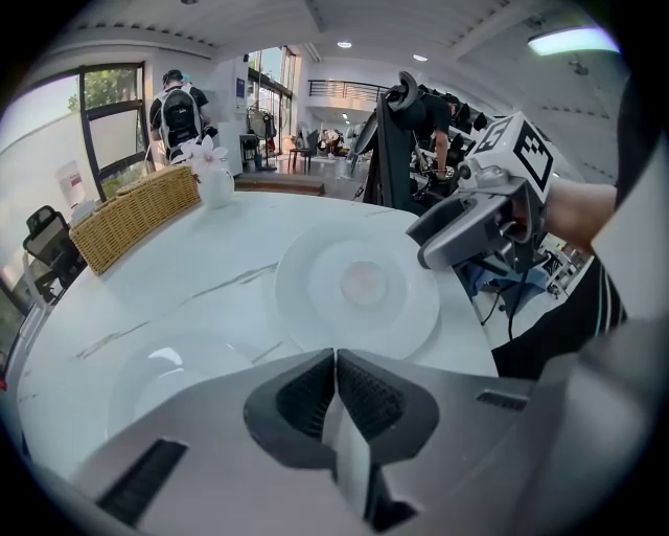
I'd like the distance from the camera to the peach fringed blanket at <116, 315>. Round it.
I can't tell, because I don't see any peach fringed blanket.
Next: the large plate at <362, 288> or the spot at pixel <251, 155>, which is closer to the camera?
The large plate at <362, 288>.
